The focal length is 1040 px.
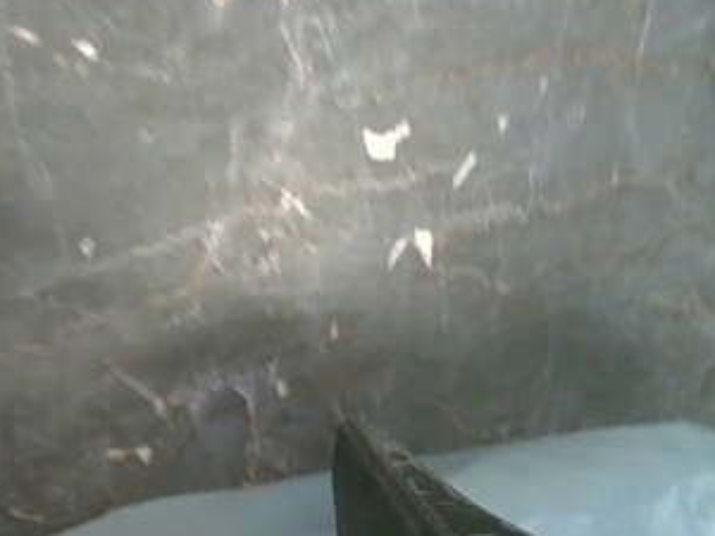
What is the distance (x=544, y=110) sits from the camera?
0.758ft

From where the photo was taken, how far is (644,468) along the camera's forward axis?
0.185m

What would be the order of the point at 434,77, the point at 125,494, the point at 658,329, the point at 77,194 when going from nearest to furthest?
the point at 77,194
the point at 125,494
the point at 434,77
the point at 658,329

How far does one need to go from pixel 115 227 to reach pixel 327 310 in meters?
0.051

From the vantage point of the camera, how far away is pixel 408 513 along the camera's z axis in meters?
0.110

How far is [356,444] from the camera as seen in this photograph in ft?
0.457

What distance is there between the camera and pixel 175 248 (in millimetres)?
184

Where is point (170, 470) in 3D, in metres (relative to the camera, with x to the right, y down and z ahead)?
(-0.036, 0.039, 0.195)

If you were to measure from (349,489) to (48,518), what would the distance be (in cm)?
7.1

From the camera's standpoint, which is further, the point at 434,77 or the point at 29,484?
the point at 434,77

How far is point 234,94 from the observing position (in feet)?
0.603

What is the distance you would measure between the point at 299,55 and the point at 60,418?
0.078 m

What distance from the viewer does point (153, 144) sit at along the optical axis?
0.176 meters

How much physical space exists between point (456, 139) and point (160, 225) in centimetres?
6.8

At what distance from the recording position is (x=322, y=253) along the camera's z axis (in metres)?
0.205

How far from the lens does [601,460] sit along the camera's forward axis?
0.608 ft

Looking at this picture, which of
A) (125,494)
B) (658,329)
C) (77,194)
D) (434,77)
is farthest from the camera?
(658,329)

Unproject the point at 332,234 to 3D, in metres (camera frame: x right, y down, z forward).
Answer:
(-0.006, -0.006, 0.205)

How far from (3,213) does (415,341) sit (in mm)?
97

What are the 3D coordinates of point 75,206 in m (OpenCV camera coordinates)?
(-0.048, -0.011, 0.170)

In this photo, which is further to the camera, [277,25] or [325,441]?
[325,441]
